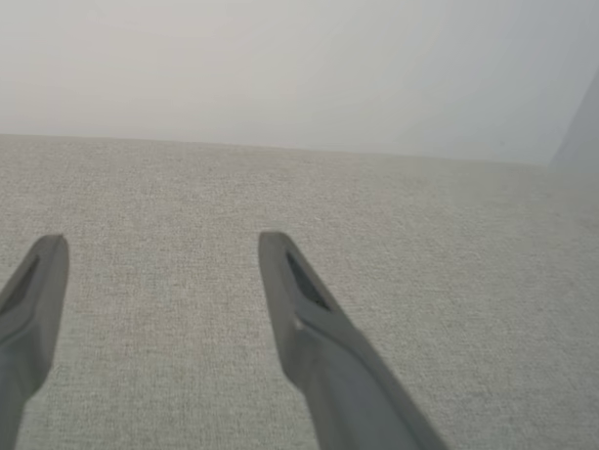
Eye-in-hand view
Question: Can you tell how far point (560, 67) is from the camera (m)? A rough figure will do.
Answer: 0.79m

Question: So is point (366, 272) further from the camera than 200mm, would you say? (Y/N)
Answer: Y

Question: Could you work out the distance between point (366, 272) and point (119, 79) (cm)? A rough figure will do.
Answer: 46cm

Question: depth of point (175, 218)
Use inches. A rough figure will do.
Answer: 14in

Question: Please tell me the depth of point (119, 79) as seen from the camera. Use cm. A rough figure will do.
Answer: 62cm

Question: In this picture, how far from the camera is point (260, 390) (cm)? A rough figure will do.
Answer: 26cm

